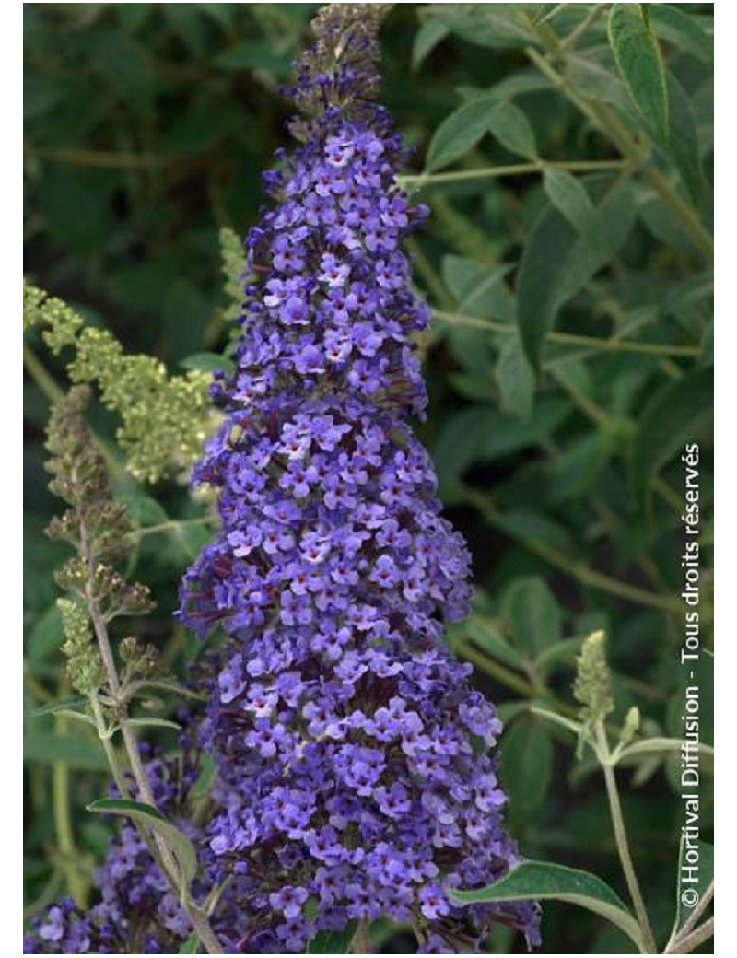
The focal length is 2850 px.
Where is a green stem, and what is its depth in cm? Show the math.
Position in the image: (134, 750)
Endpoints: (79, 517), (210, 953)
Apparent size = √((210 − 79)² + (953 − 517)²) = 455 px
True size ≈ 11.3 cm
Distance = focal length × true size / apparent size = 2850 × 11.3 / 455 = 70.8 cm
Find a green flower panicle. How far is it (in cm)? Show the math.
Position in the image: (131, 389)
Endpoints: (23, 287), (197, 454)
Apparent size = √((197 − 23)² + (454 − 287)²) = 241 px
True size ≈ 6.7 cm
Distance = focal length × true size / apparent size = 2850 × 6.7 / 241 = 79.2 cm
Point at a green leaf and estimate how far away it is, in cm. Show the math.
Position in the image: (555, 890)
Endpoints: (450, 890), (634, 918)
Apparent size = √((634 − 450)² + (918 − 890)²) = 186 px
True size ≈ 4.4 cm
Distance = focal length × true size / apparent size = 2850 × 4.4 / 186 = 67.4 cm
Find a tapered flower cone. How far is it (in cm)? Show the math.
Position in the image: (343, 560)
Endpoints: (316, 24), (356, 916)
Apparent size = √((356 − 316)² + (916 − 24)²) = 893 px
True size ≈ 21.9 cm
Distance = focal length × true size / apparent size = 2850 × 21.9 / 893 = 69.9 cm
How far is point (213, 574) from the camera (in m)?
0.72
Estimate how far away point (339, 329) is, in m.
0.70
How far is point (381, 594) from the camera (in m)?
0.69
